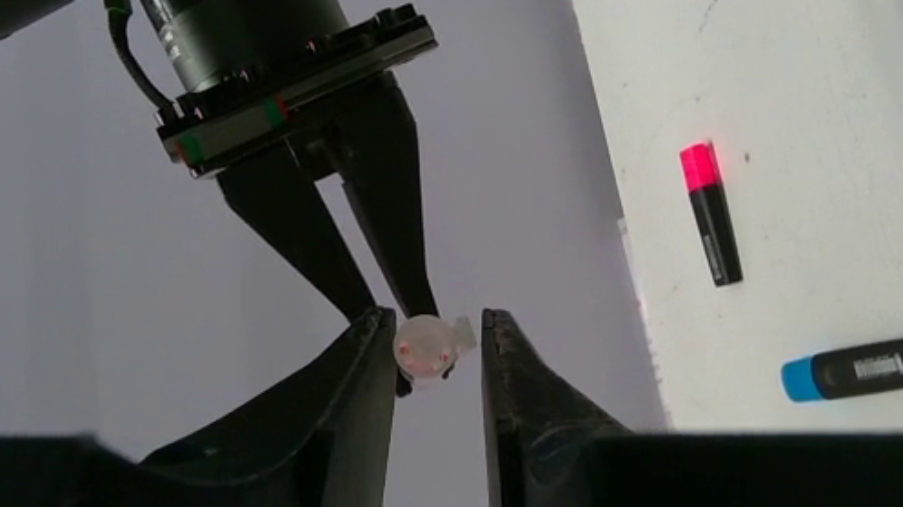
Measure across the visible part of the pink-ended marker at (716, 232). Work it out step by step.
Real size ≈ 10.6 cm
Edge pixels: (694, 143), (729, 284)
Size in the image = √((729 - 694)² + (284 - 143)²) = 145 px
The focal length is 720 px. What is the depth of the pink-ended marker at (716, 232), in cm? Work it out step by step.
Depth = focal length × real size / size in the image = 720 × 10.6 / 145 = 52.6 cm
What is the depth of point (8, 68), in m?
0.696
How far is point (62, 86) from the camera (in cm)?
69.8
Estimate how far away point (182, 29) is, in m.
0.208
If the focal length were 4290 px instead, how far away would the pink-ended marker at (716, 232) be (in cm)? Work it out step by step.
Depth = focal length × real size / size in the image = 4290 × 10.6 / 145 = 313.6 cm
